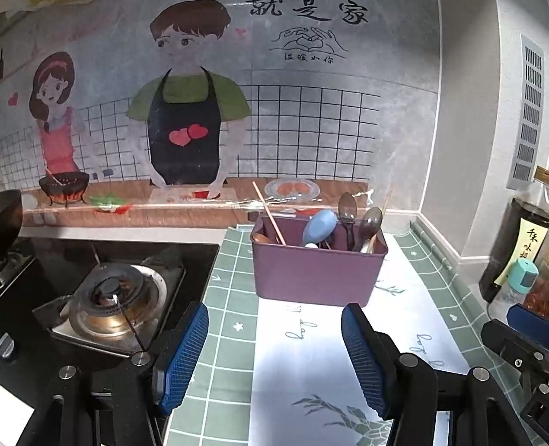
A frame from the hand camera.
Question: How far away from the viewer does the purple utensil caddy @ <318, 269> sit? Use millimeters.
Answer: Maybe 357 mm.

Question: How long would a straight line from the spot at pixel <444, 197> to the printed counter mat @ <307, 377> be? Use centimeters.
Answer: approx 44.4 cm

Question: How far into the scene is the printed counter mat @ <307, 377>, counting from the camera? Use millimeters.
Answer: The printed counter mat @ <307, 377> sits about 279 mm away.

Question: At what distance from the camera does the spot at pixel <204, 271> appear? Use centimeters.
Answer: The depth is 45.3 cm.

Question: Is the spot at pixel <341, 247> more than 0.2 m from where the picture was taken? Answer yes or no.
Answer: yes

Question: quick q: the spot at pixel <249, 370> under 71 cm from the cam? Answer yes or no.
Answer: yes

